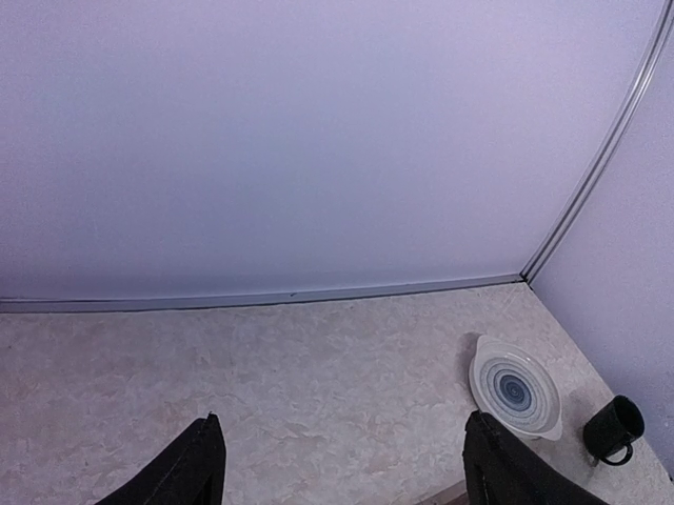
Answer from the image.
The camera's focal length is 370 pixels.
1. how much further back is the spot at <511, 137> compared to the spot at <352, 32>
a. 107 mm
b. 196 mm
b.
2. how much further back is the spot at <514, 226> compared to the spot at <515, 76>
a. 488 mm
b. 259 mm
b.
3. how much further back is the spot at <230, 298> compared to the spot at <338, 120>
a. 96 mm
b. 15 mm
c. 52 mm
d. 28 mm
a.
